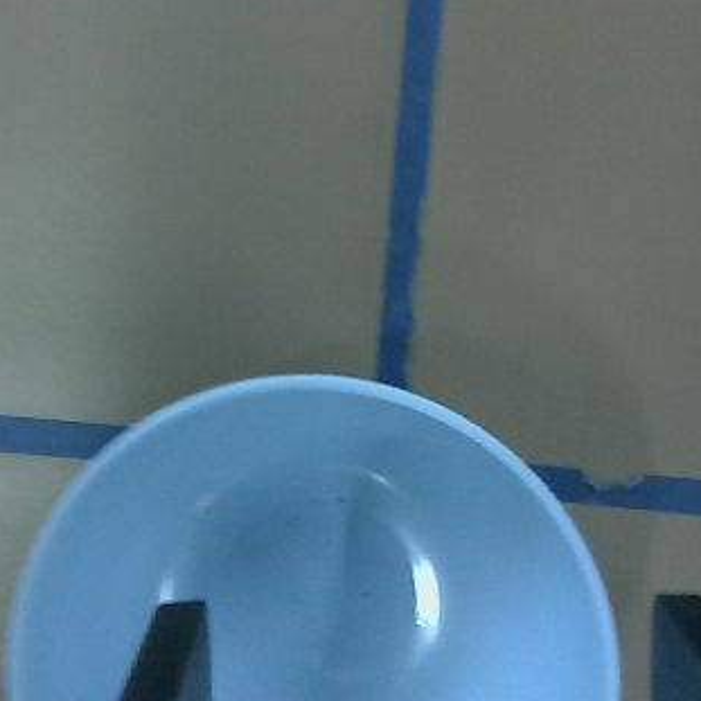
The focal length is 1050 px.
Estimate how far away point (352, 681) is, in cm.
27.6
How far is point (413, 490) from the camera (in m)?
0.266
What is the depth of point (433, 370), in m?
0.283
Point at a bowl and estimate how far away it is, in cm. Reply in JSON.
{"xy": [413, 627], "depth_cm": 27.5}
